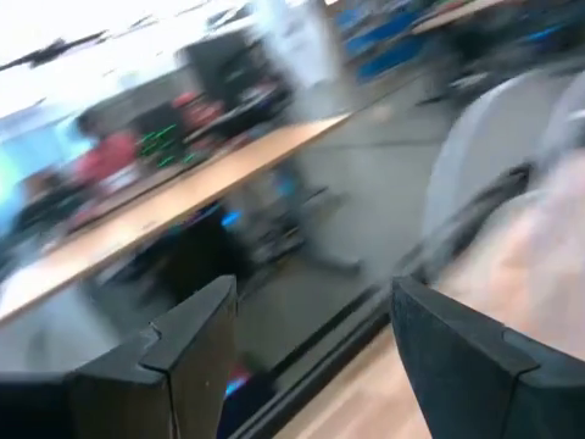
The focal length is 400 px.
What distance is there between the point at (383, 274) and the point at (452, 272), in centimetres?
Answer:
160.4 cm
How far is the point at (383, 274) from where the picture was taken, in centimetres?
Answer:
206.5 cm
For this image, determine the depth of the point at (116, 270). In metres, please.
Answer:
1.988 m
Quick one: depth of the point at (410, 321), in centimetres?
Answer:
9.3 cm
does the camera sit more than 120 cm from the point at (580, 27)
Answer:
yes
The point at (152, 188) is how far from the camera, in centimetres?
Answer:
241.3 cm
